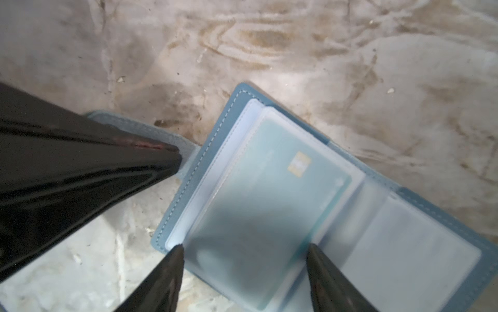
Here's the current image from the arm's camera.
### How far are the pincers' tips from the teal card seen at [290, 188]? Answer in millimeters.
42 millimeters

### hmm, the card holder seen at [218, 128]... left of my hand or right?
left

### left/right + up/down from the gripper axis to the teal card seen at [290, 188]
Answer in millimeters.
right by 25 millimeters; up by 31 millimeters

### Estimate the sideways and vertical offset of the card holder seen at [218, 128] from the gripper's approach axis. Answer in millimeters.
left by 14 millimeters; up by 56 millimeters

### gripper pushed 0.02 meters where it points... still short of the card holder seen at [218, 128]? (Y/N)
Y

